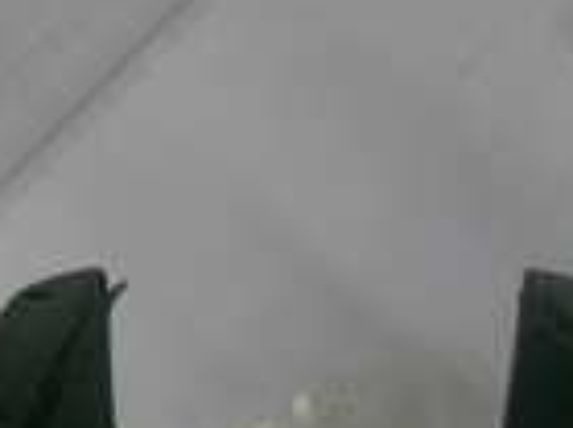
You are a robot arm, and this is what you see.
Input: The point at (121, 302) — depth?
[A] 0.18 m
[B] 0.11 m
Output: [A]
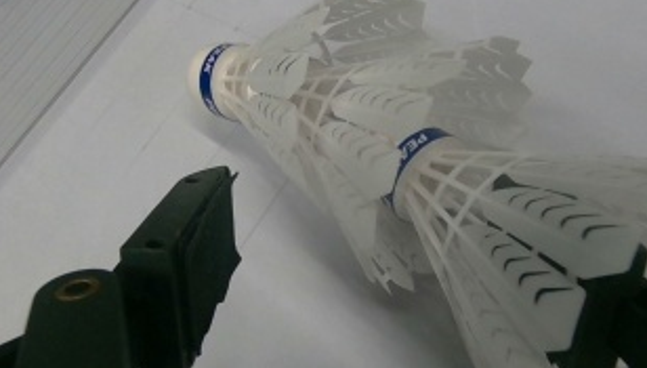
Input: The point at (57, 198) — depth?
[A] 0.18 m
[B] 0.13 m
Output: [A]
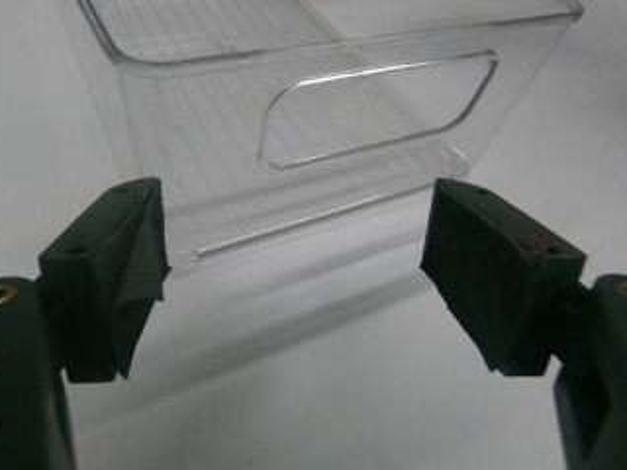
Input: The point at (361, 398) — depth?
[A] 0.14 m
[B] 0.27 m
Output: [A]
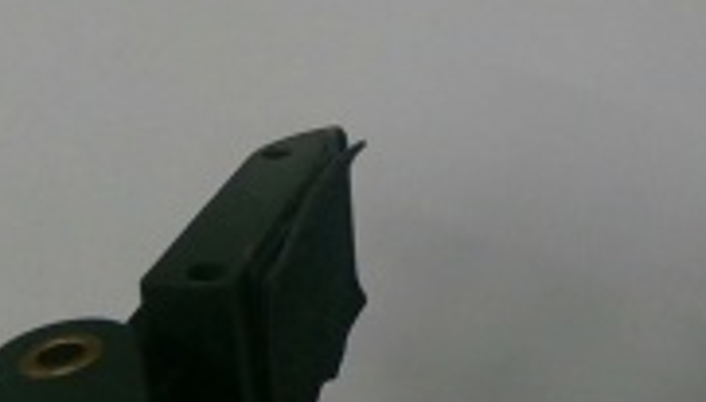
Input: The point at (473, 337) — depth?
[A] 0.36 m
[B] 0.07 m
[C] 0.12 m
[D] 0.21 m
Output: [C]
